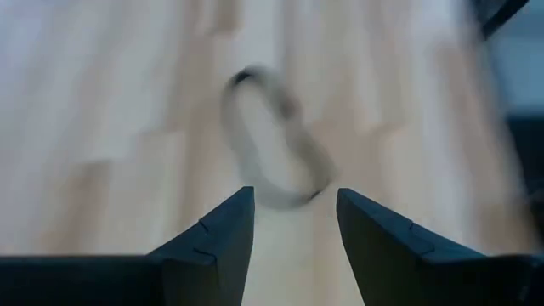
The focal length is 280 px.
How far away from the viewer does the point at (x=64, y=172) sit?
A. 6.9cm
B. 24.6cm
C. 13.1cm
B.

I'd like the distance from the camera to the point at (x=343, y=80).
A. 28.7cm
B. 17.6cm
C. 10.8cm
A.

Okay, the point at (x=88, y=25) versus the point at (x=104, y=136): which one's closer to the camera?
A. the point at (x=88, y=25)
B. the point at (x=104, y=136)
B.

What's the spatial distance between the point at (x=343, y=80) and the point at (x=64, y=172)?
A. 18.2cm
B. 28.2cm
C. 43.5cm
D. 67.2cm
B.

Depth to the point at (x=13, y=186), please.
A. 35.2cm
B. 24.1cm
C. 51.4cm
B.

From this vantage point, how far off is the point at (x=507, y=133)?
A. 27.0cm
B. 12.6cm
A.

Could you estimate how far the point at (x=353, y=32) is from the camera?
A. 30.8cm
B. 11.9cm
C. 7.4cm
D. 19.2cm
A.

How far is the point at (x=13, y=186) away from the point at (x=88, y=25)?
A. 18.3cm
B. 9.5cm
A.

